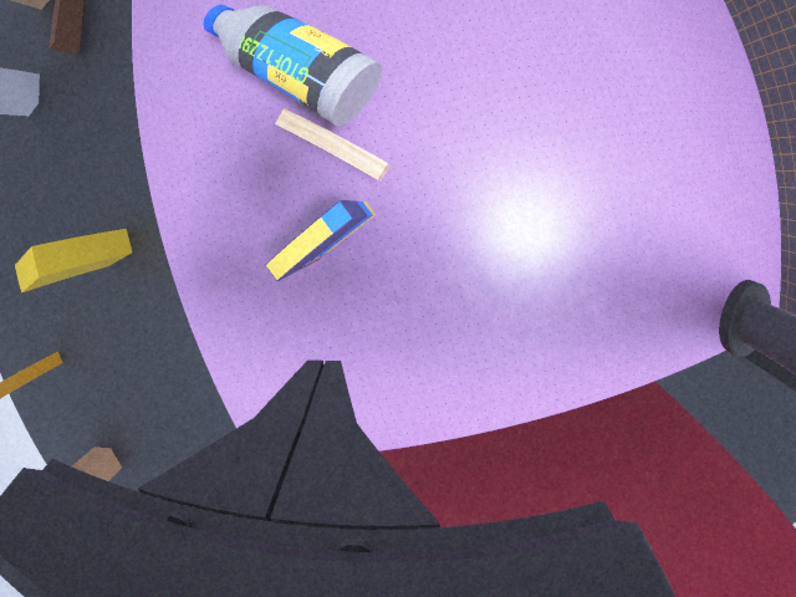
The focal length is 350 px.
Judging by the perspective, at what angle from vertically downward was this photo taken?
16 degrees.
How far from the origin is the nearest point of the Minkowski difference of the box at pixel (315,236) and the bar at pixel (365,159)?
0.020 m.
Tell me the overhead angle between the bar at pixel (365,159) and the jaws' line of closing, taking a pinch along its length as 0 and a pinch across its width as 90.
31 degrees.
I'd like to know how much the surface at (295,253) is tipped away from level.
1 degree.
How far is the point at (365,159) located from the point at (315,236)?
0.091 m.
